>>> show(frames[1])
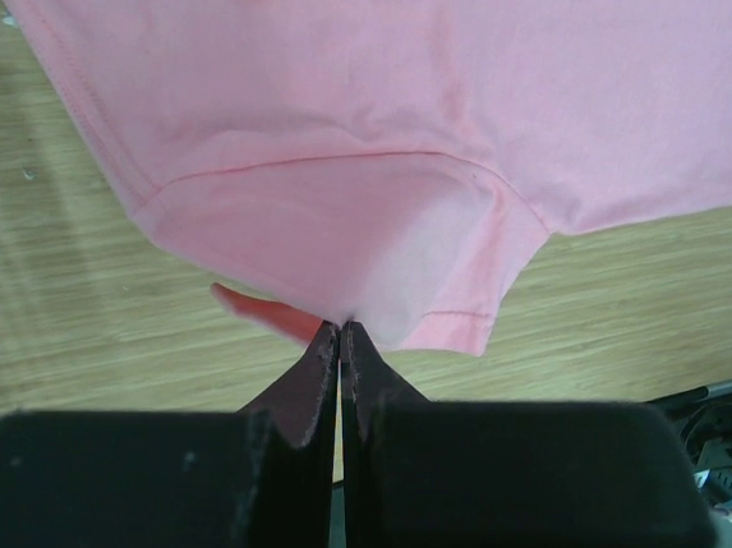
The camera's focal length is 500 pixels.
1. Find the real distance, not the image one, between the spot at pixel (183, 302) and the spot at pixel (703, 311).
333 mm
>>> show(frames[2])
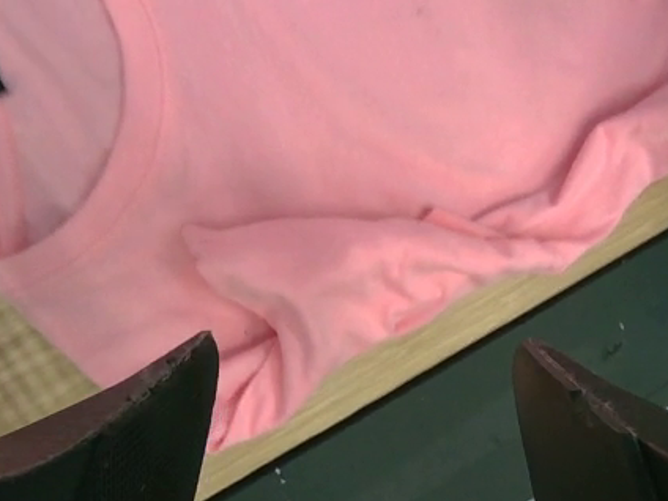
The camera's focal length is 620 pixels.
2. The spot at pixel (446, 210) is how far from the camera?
322 mm
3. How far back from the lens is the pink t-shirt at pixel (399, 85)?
306 mm
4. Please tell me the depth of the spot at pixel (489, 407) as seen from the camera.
341 mm
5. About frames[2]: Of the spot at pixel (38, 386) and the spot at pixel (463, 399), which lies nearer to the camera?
the spot at pixel (38, 386)
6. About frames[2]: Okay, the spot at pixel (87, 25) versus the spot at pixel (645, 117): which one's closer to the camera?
the spot at pixel (87, 25)
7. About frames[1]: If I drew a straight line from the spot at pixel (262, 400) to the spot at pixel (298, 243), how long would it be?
141 mm
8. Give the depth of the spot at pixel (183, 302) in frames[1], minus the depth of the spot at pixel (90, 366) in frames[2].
-54 mm
